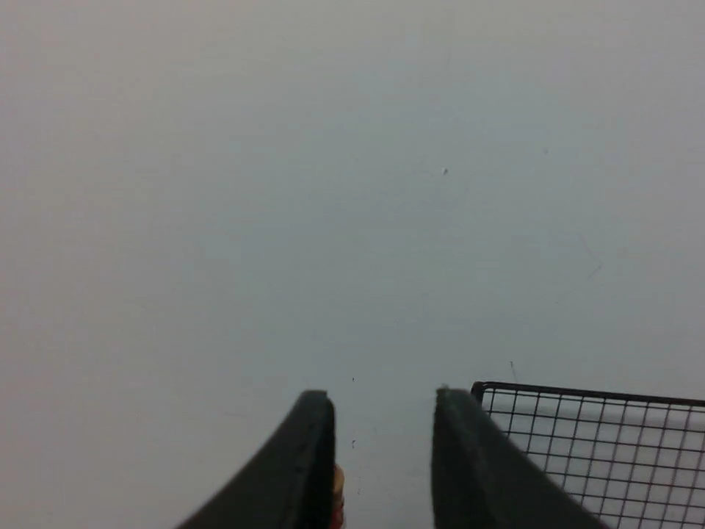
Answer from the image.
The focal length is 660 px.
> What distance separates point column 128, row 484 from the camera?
0.446 m
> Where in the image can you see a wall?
column 341, row 184
